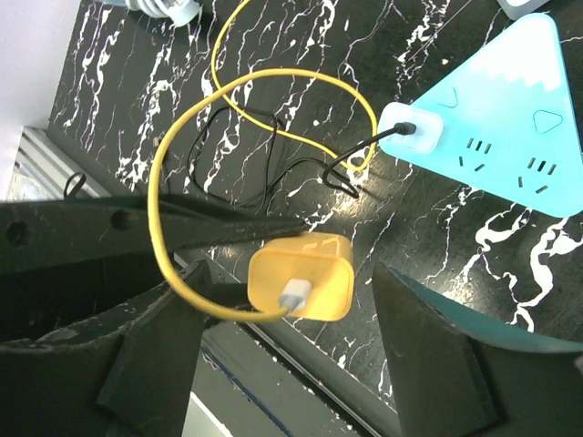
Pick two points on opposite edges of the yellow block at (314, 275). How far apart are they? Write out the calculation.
Real size ≈ 4.2 cm
Edges: (250, 268), (354, 280)
Size in pixels = √((354 − 250)² + (280 − 268)²) = 105 px
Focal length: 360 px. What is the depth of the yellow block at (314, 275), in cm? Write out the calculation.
Distance from the camera = focal length × real size / size in pixels = 360 × 4.2 / 105 = 14.4 cm
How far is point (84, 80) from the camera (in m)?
0.55
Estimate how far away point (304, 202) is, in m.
0.37
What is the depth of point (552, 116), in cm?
22.8
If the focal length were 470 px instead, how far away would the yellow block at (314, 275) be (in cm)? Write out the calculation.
Distance from the camera = focal length × real size / size in pixels = 470 × 4.2 / 105 = 18.8 cm
